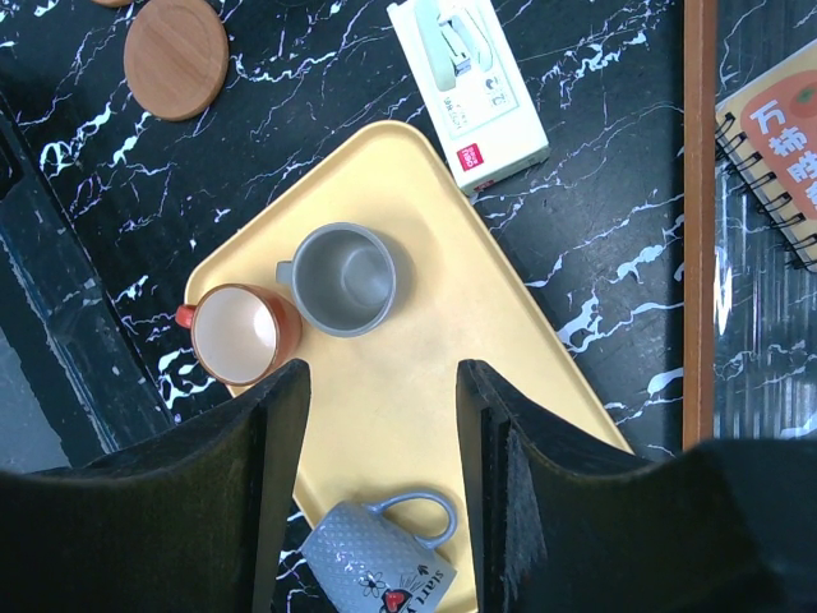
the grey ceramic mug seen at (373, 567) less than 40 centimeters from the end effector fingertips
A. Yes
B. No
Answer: A. Yes
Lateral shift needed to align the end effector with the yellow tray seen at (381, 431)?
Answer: 1 centimeter to the left.
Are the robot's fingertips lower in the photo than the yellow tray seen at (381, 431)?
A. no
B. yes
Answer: A. no
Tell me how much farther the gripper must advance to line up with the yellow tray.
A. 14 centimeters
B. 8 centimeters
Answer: B. 8 centimeters
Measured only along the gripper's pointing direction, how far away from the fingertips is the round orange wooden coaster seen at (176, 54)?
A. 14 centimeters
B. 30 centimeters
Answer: B. 30 centimeters
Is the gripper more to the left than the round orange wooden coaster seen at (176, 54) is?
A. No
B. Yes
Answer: A. No
